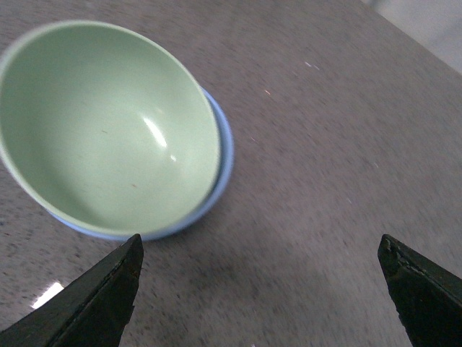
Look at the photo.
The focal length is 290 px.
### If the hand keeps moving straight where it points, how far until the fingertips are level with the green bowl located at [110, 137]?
13.9 cm

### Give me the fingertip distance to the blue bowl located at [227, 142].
12.9 cm

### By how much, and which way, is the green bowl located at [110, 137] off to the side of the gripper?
10.6 cm left

